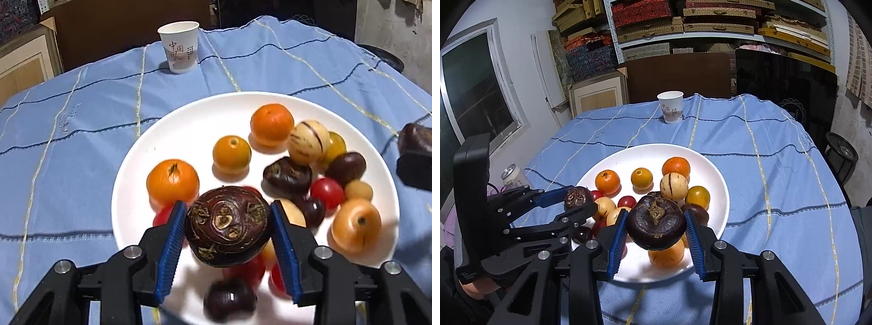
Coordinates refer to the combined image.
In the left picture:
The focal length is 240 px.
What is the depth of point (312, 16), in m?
1.26
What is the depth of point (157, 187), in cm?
18.6
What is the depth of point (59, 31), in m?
0.90
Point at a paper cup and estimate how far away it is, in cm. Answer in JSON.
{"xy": [179, 46], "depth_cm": 37.5}
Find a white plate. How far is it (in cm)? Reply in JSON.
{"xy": [167, 140], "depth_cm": 25.2}
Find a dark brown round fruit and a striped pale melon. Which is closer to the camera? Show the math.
Dark brown round fruit: at (228, 226), depth ≈ 10.1 cm
Striped pale melon: at (307, 142), depth ≈ 19.2 cm
Depths: 10.1 < 19.2
Answer: dark brown round fruit
